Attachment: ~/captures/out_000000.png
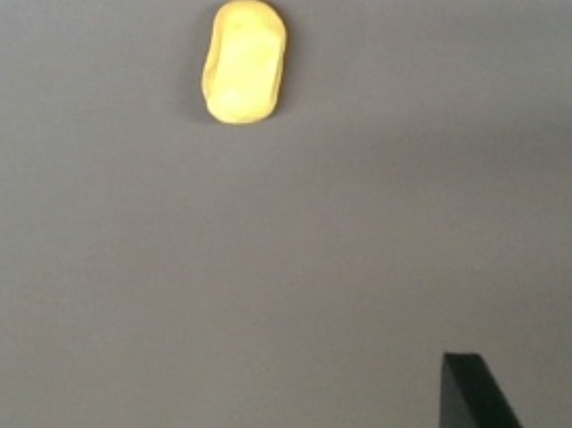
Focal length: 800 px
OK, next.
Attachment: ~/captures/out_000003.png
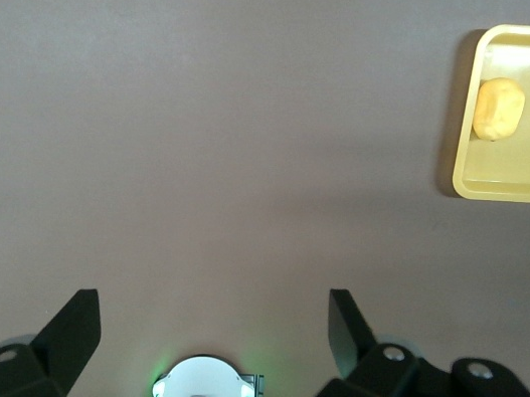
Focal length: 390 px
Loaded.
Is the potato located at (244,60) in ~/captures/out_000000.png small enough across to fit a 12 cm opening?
Yes
